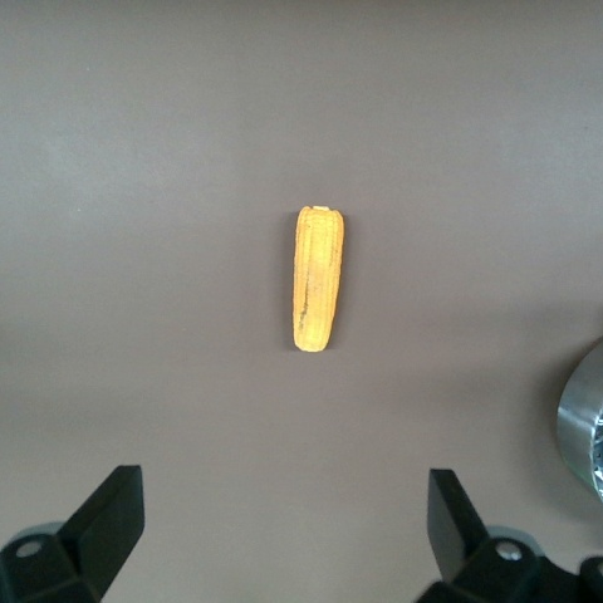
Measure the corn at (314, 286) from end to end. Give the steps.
Actual span ~ 15.5 cm
Opposite edges: (309, 351), (322, 206)
Apparent span = sqrt((322 - 309)**2 + (351 - 206)**2) = 146 px
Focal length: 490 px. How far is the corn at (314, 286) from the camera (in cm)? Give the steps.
Depth = focal length * actual span / apparent span = 490 * 15.5 / 146 = 52.0 cm
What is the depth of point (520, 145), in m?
0.525
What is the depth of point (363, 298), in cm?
55.3
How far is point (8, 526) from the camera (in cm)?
59.8
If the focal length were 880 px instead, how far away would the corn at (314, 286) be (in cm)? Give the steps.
Depth = focal length * actual span / apparent span = 880 * 15.5 / 146 = 93.4 cm
